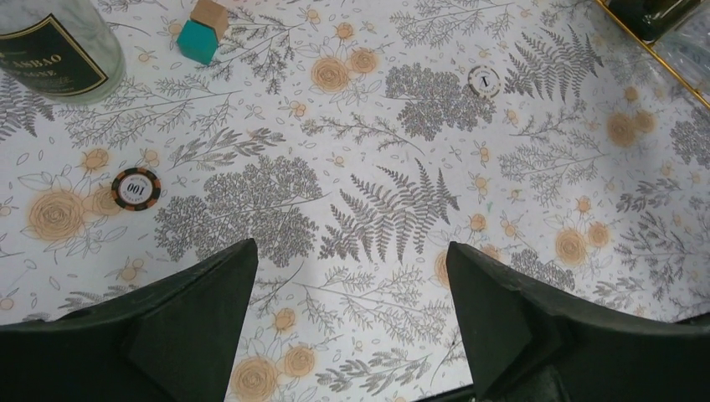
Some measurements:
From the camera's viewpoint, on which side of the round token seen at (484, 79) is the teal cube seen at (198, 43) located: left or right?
left
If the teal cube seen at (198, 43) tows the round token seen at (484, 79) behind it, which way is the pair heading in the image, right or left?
left
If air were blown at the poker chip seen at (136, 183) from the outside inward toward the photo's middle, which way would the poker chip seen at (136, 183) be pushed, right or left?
right
